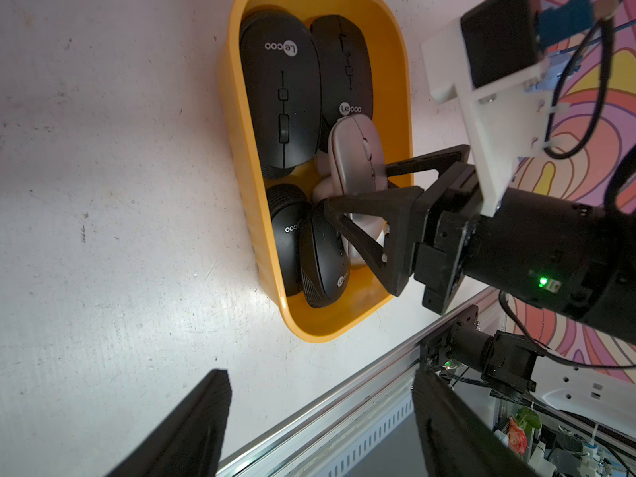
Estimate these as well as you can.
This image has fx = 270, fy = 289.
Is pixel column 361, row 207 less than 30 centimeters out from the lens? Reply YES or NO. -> YES
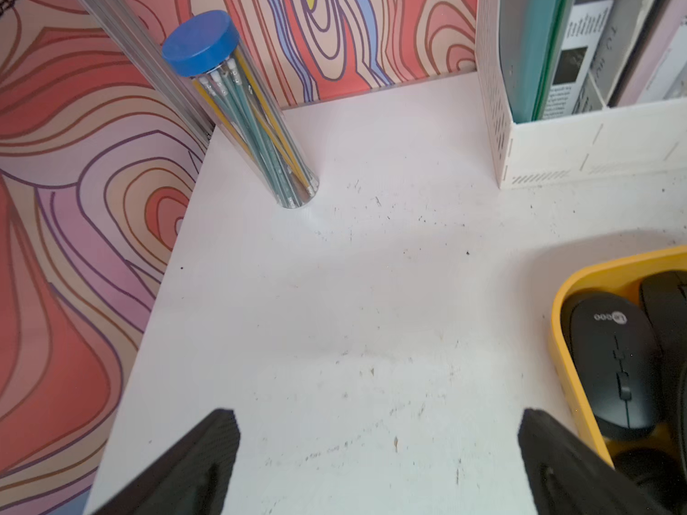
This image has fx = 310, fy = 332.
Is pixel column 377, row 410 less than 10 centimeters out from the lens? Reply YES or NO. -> NO
